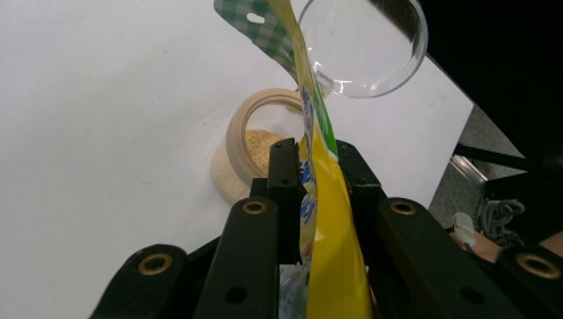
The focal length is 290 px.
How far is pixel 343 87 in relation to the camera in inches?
8.10

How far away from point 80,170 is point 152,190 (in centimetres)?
5.7

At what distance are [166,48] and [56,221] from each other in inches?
7.15

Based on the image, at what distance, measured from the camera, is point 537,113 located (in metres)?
1.110

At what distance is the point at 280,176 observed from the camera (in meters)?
0.087

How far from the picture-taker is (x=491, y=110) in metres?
1.242

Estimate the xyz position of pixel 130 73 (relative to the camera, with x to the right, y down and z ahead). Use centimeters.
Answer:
(-14.1, -8.0, 26.7)

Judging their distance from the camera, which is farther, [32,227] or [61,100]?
[61,100]

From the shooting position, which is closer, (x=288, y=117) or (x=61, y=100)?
(x=61, y=100)

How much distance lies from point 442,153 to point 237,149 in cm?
31.6

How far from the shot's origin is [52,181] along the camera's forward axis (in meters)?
0.223

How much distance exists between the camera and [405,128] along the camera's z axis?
0.374 metres

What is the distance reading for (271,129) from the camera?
1.001 feet

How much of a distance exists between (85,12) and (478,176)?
152.5 centimetres

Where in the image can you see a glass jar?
(234, 142)

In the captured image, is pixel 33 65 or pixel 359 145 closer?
pixel 33 65

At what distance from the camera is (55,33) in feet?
0.830

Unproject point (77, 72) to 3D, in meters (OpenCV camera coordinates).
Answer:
(-0.179, -0.077, 0.251)

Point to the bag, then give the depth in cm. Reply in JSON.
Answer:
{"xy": [332, 253], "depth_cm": 7.2}
